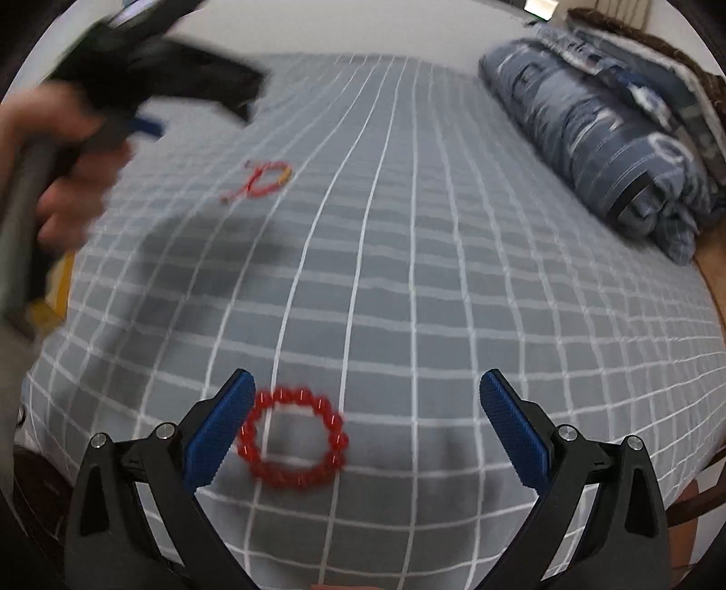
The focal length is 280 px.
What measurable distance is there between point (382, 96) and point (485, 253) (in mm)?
608

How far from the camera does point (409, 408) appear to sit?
0.179 m

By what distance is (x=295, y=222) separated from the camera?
26.8 cm

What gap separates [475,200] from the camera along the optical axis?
0.334 m

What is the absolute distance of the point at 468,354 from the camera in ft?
0.679

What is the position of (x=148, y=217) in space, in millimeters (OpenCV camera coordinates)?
(-276, -98, 256)

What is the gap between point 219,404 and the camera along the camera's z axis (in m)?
0.079

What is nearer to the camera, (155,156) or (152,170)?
(152,170)

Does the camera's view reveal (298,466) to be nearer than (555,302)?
Yes

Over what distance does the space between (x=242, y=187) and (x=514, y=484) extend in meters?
0.402

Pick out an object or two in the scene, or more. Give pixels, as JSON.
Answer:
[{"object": "red bead bracelet", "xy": [293, 438]}]

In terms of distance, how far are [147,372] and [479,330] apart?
27.3cm

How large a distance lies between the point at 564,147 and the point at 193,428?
68.3cm

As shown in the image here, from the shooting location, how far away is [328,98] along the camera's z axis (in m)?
0.574

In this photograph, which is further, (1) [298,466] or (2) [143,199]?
(2) [143,199]

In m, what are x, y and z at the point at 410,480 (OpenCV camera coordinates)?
(0.025, 0.117, 0.148)

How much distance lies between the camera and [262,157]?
354mm

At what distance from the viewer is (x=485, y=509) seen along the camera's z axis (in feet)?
0.441
